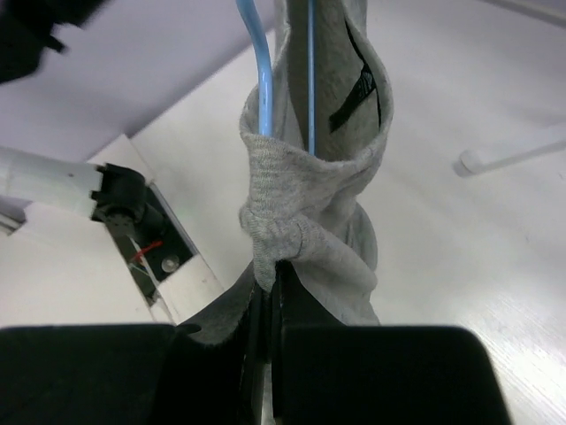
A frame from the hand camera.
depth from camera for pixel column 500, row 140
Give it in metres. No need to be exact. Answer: 0.51 metres
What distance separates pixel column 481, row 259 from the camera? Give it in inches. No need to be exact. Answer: 17 inches
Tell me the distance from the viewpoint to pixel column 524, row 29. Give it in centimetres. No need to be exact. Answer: 59 centimetres
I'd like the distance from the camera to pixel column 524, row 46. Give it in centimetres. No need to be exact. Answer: 57 centimetres
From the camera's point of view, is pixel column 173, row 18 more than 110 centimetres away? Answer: no
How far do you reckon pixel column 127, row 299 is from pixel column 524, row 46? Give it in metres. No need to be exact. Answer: 0.78 metres
